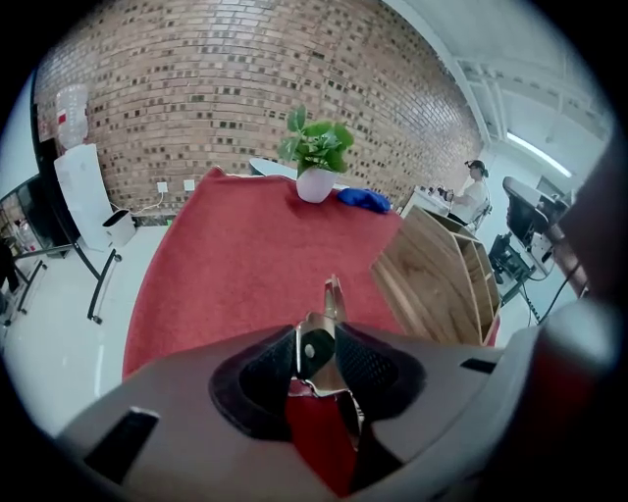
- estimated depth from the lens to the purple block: No purple block visible.
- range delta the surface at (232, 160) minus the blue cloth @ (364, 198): 68.7 centimetres.
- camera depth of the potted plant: 30.7 centimetres.
